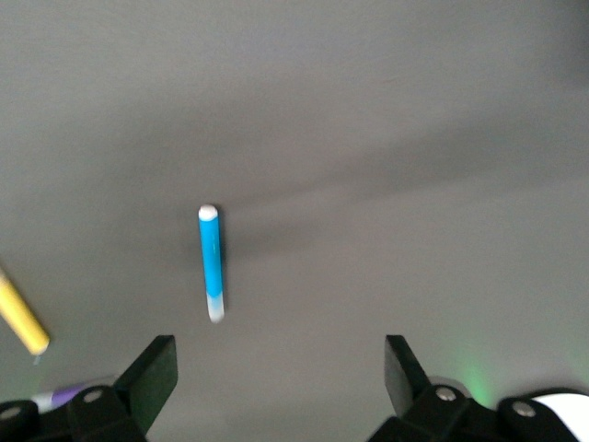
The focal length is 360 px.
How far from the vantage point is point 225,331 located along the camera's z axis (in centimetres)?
38.3

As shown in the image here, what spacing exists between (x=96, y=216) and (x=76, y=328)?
15.6 centimetres

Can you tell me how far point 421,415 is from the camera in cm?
9.5

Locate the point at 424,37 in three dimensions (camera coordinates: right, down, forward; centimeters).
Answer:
(8.1, -11.8, 22.5)

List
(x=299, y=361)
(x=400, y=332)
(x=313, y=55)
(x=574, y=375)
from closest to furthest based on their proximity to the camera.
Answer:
(x=313, y=55) → (x=400, y=332) → (x=299, y=361) → (x=574, y=375)

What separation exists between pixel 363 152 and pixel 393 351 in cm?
16.9

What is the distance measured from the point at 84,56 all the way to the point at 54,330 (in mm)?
294

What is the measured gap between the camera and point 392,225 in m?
0.31

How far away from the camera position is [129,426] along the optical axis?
85mm

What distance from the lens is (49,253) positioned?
0.32 metres

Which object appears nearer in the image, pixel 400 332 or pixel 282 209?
pixel 282 209

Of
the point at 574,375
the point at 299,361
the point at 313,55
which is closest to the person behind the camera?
the point at 313,55

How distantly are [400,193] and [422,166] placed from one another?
28 mm

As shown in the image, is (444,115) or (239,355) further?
(239,355)

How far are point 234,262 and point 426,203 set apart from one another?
17.7 centimetres

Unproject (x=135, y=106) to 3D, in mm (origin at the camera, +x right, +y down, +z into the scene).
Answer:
(-112, -80, 245)

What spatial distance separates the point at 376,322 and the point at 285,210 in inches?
6.82

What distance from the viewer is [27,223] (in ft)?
0.98

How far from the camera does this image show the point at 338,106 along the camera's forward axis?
0.816 ft

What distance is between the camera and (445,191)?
290 mm

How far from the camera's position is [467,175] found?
28.2cm

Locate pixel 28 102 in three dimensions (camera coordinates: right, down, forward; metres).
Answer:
(-0.184, -0.082, 0.242)

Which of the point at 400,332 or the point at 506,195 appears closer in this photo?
the point at 506,195
